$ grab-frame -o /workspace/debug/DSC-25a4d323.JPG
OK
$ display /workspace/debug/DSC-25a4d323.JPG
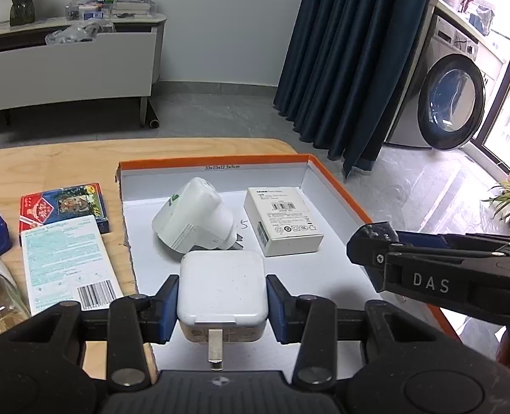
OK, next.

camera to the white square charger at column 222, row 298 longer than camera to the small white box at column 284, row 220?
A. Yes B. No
B.
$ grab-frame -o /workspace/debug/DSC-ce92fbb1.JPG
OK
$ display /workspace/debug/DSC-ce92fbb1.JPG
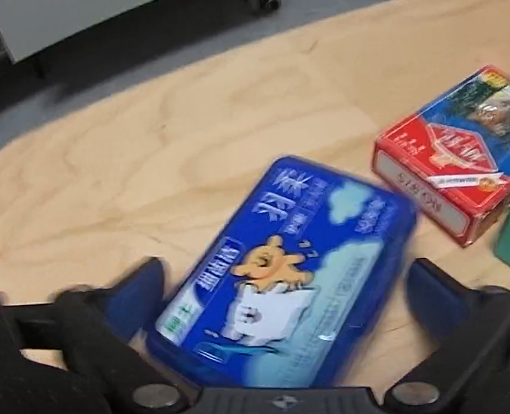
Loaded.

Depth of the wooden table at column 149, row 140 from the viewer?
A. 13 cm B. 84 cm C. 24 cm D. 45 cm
C.
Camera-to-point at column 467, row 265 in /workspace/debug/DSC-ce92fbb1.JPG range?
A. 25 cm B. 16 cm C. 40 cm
B.
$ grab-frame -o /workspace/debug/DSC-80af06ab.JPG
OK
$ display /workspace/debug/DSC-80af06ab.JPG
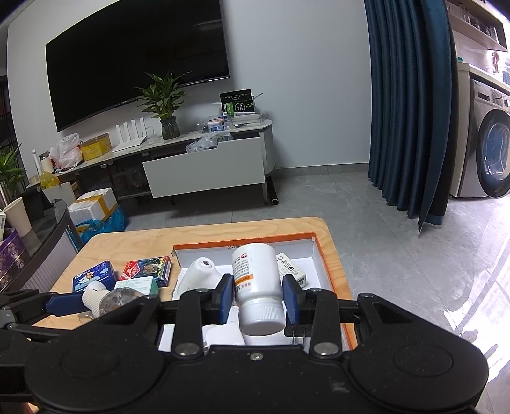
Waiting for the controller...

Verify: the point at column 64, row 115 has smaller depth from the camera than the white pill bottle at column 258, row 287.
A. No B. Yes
A.
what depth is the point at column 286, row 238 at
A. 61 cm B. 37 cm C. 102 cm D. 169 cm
B.
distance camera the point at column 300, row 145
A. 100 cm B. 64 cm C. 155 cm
C.
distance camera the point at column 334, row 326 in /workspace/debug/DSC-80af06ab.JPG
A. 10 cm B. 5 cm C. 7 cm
C.
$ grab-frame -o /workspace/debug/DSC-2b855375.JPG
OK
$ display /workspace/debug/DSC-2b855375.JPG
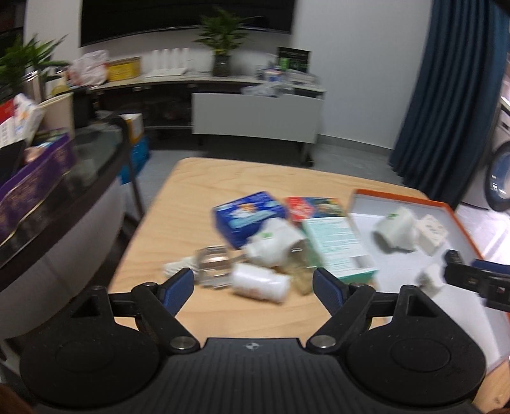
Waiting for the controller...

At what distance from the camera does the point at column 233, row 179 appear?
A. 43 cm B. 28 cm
A.
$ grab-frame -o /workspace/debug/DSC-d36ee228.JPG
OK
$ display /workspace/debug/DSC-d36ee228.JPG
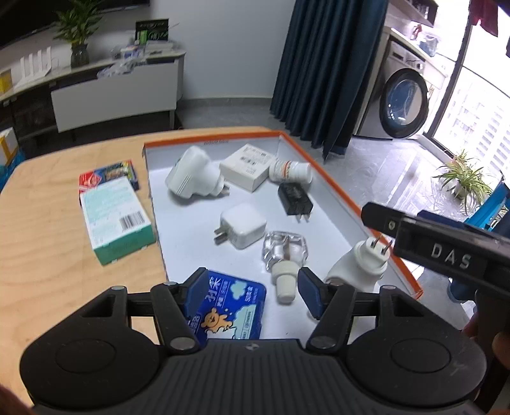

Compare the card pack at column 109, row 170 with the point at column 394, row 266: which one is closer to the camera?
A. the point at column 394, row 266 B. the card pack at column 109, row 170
A.
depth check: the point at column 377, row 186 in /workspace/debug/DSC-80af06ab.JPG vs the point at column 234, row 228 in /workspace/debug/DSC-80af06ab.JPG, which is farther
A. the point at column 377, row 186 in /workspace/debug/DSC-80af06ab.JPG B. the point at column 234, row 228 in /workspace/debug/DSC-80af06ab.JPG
A.
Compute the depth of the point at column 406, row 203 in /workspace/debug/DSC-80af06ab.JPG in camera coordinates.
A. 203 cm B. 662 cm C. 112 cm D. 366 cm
C.
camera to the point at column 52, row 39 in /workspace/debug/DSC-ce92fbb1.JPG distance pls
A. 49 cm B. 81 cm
B.
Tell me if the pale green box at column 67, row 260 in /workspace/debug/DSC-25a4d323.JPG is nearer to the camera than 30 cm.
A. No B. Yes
B.
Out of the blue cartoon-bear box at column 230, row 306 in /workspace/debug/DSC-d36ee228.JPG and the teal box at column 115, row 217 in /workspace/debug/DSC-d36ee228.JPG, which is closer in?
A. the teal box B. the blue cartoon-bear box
B.
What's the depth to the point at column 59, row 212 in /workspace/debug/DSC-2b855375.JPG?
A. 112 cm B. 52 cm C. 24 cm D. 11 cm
C.
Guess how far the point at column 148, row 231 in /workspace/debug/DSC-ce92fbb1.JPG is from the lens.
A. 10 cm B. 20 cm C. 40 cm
B.
